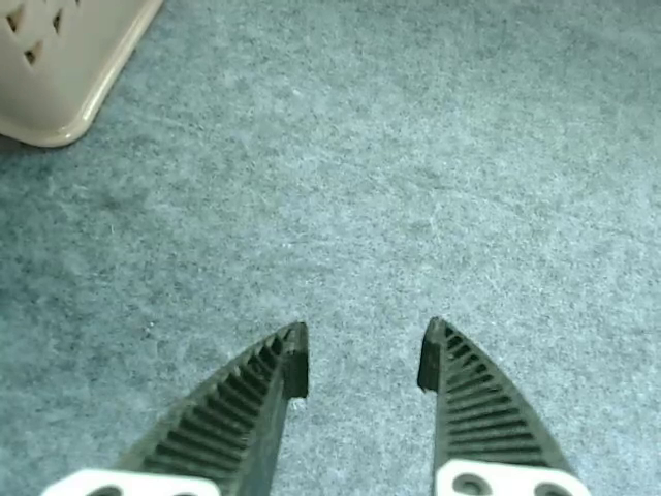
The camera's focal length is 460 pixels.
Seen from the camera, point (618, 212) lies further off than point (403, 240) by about 0.038 m.
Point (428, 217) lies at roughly 0.239 m from the camera.
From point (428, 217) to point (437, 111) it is 0.067 m.
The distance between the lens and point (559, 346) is 0.231 m.
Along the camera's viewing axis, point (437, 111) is 0.264 m out.
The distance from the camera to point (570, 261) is 0.250 m.
